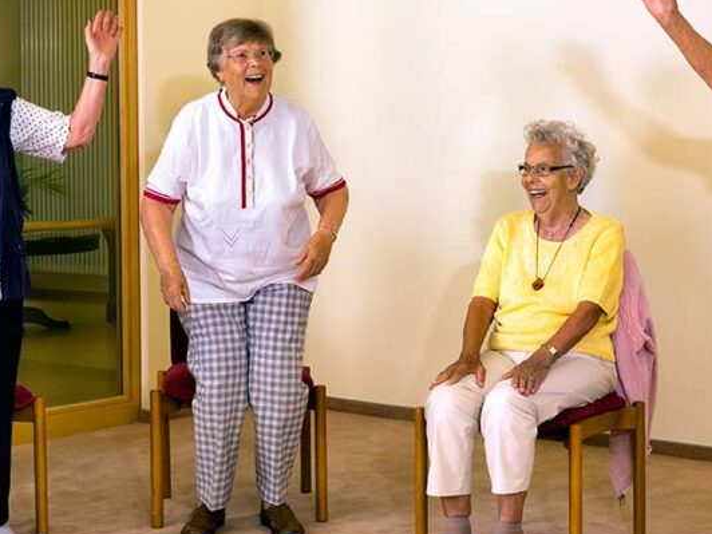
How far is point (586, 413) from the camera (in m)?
4.076
